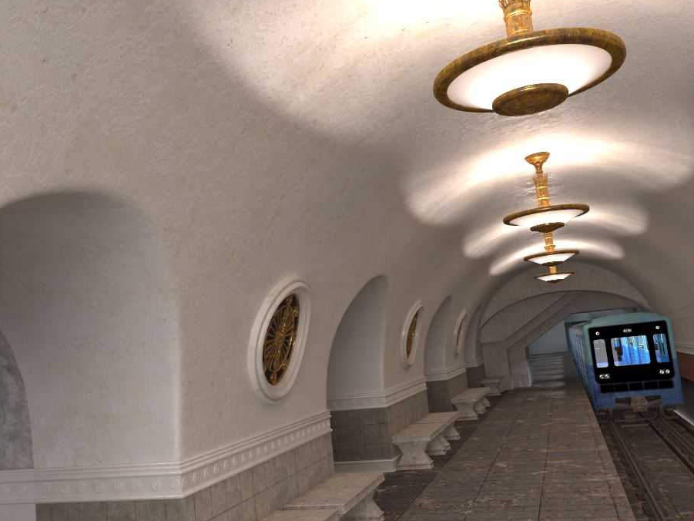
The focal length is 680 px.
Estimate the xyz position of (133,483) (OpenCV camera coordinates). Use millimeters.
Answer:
(-1558, 1628, 4941)

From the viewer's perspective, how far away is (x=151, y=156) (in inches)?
148

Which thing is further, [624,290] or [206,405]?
[624,290]

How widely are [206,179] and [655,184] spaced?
698 centimetres

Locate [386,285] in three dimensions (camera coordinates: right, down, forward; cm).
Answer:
(56, 36, 983)

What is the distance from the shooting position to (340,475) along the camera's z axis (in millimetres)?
7735

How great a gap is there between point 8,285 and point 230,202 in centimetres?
168

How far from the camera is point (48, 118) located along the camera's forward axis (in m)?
3.01

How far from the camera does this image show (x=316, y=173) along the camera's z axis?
561cm

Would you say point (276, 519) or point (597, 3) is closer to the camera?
point (597, 3)

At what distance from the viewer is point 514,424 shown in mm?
14529

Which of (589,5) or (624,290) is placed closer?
(589,5)

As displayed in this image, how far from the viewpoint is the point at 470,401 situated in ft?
52.7

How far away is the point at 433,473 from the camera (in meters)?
9.96

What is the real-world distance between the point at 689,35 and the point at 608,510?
15.5 ft

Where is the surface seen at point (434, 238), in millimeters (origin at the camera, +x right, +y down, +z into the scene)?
(1328, -332, 10387)

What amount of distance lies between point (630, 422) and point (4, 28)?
2168 cm

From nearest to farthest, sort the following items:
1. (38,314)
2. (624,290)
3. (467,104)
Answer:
(467,104), (38,314), (624,290)

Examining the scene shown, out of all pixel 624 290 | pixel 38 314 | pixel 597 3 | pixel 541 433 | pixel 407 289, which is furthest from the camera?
pixel 624 290

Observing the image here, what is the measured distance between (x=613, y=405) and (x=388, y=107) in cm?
1510

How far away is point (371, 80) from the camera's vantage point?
490cm

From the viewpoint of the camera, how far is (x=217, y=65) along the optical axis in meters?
3.68

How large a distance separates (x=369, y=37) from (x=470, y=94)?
3.18ft
